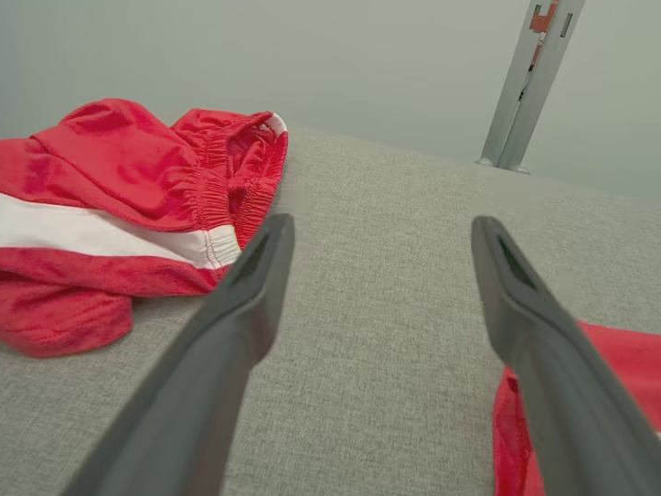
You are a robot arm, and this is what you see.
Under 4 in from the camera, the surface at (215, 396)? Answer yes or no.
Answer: yes
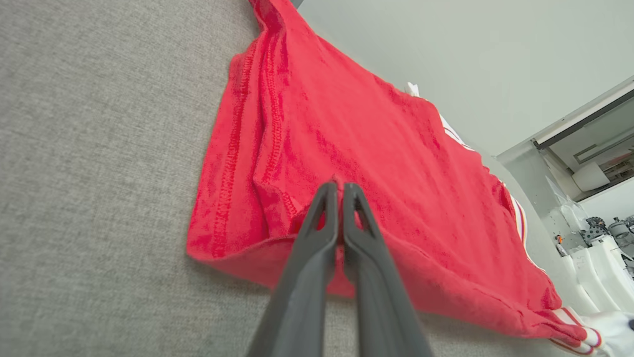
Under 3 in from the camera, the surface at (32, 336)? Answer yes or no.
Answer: no
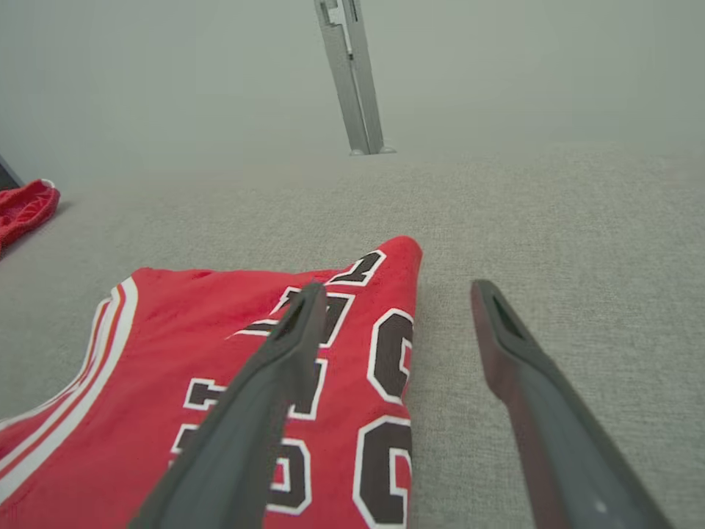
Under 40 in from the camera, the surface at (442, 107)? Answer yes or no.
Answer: yes
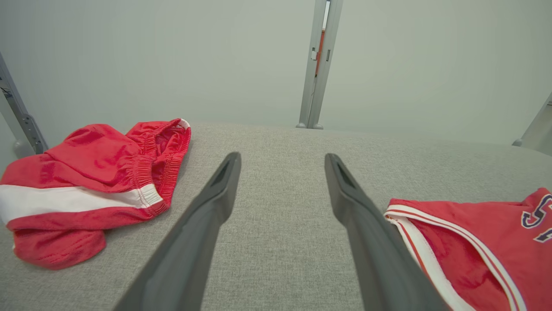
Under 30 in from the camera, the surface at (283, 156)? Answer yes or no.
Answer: yes
